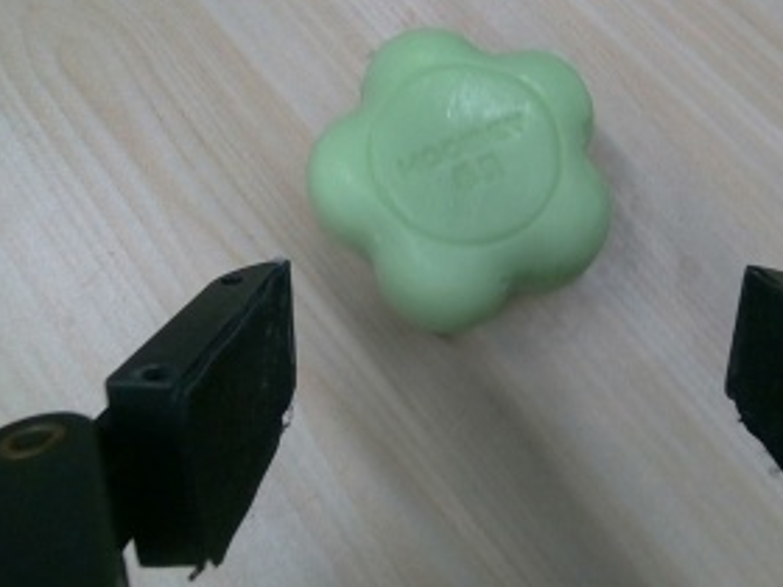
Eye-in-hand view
How much jaw opening does the green flower-shaped soap bar require in mm? Digits only. 61
